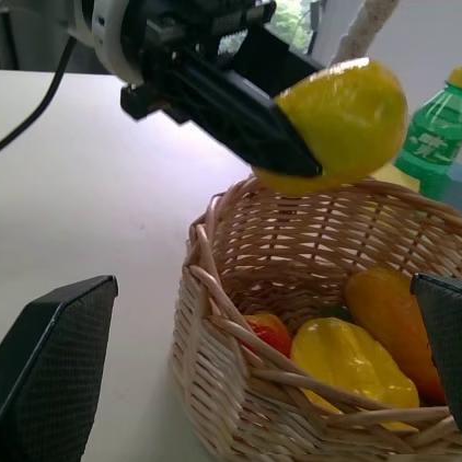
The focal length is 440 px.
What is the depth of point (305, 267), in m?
0.328
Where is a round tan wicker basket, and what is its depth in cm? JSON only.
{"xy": [267, 251], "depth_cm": 30.9}
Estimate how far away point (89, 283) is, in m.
0.093
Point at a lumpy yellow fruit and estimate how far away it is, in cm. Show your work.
Location: (347, 110)
Edges: (303, 80), (354, 182)
Span in the image = √((354 - 303)² + (182 - 80)²) = 114 px
Actual span ≈ 4.6 cm
Depth = focal length × actual span / span in the image = 440 × 4.6 / 114 = 17.8 cm
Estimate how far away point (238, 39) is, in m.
0.222
